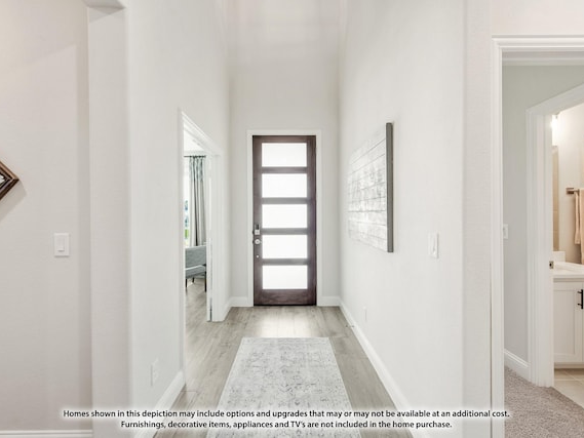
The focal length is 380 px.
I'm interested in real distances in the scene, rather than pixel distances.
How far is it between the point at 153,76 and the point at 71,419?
198cm

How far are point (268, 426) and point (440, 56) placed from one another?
2238 mm

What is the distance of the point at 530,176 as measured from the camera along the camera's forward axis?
290 cm

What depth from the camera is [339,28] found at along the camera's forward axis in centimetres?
514

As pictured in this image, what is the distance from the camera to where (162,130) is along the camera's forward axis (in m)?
2.44

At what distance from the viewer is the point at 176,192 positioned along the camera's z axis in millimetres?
2776

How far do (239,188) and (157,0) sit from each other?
10.0 feet

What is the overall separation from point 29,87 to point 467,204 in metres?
2.28

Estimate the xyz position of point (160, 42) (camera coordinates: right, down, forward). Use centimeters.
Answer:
(-84, -113, 243)

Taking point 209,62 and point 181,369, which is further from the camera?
point 209,62

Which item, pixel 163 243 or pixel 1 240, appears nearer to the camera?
pixel 1 240

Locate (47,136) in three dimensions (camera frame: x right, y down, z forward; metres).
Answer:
(-1.31, -0.44, 2.02)

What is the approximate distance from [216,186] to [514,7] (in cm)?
361

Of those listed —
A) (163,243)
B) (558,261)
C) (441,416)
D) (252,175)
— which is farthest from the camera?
(252,175)

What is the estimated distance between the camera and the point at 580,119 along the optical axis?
3551 millimetres

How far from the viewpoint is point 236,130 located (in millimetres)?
5259

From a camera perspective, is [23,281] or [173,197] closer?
[23,281]

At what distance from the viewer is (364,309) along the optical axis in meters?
3.61

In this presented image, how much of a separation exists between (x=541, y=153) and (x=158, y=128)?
2745 mm

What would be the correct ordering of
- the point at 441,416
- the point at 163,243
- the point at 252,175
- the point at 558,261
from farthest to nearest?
the point at 252,175
the point at 558,261
the point at 163,243
the point at 441,416

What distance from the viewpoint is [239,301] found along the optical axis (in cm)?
531

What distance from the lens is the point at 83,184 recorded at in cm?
203

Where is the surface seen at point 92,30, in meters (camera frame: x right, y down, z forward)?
(-0.97, -0.92, 1.85)
